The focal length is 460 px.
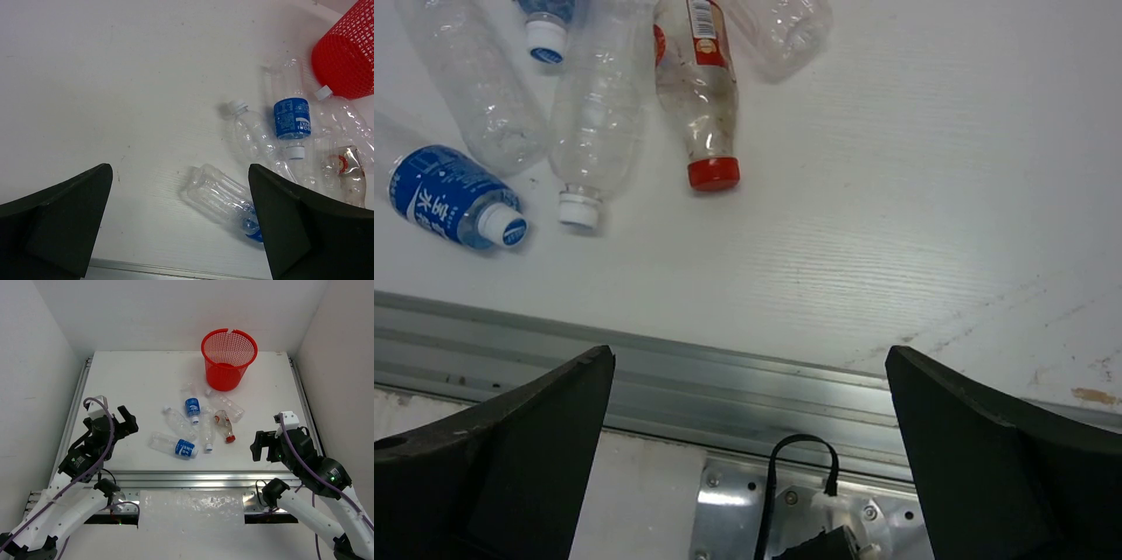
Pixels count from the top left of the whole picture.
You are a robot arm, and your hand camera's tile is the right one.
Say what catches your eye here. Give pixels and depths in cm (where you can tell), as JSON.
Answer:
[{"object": "black cable", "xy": [833, 483]}, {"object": "red-capped bottle", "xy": [702, 105], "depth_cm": 34.4}]

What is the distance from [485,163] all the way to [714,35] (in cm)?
22.5

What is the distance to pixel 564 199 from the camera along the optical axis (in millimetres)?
346

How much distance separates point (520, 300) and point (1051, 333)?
16.70 inches

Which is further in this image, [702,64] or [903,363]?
[702,64]

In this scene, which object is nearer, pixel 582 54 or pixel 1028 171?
pixel 1028 171

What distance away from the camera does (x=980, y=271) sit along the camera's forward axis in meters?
0.352

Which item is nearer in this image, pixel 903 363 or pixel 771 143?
pixel 903 363

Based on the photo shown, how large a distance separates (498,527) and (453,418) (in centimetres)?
2.3

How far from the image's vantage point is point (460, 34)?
407 mm

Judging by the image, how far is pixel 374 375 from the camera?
39.2 centimetres

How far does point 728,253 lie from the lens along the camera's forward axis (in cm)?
37.2

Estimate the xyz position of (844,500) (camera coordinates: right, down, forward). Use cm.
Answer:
(6.6, 15.9, 33.2)

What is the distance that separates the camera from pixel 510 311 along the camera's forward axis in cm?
38.6

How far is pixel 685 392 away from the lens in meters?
0.367

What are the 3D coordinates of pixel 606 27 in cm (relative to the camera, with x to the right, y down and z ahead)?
(-12.8, -22.2, 39.4)

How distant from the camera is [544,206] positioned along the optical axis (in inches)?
15.32

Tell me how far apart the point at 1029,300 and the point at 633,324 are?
31.1 cm
